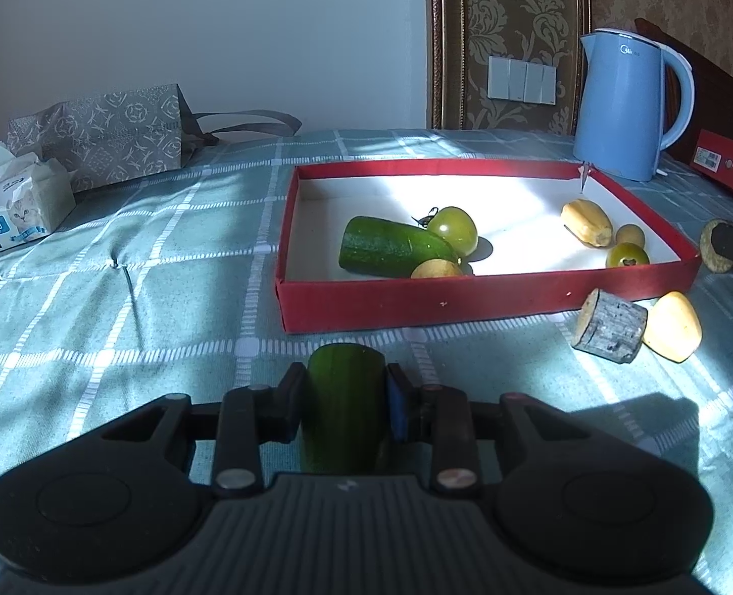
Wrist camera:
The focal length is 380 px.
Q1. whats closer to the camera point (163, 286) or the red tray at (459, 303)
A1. That's the red tray at (459, 303).

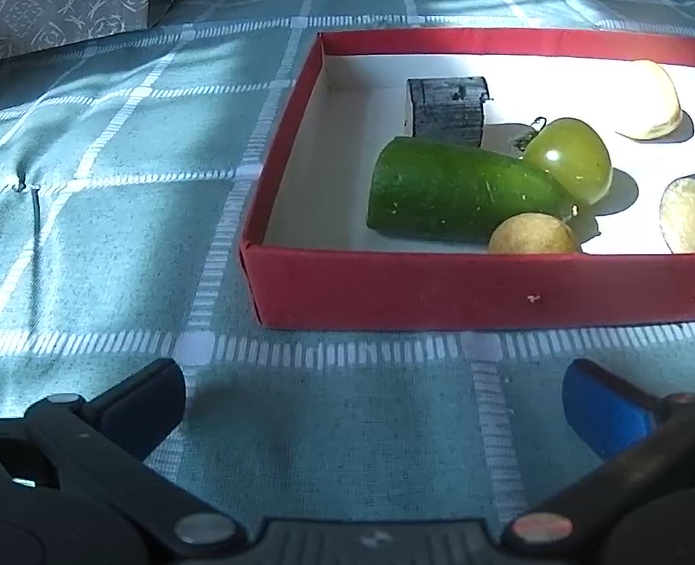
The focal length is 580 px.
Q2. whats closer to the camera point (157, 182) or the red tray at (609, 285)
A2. That's the red tray at (609, 285).

